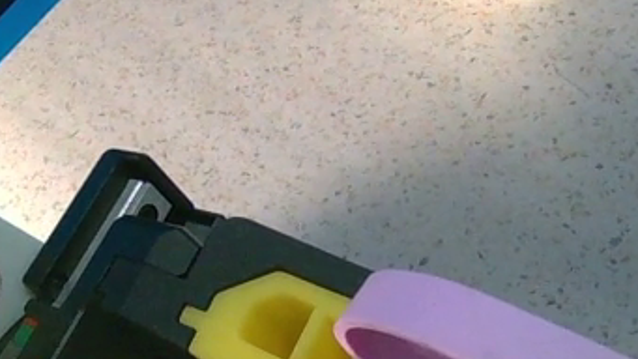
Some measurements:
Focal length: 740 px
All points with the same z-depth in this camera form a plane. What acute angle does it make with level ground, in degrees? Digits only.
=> 38
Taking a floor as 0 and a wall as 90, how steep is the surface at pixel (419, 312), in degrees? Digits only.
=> 10
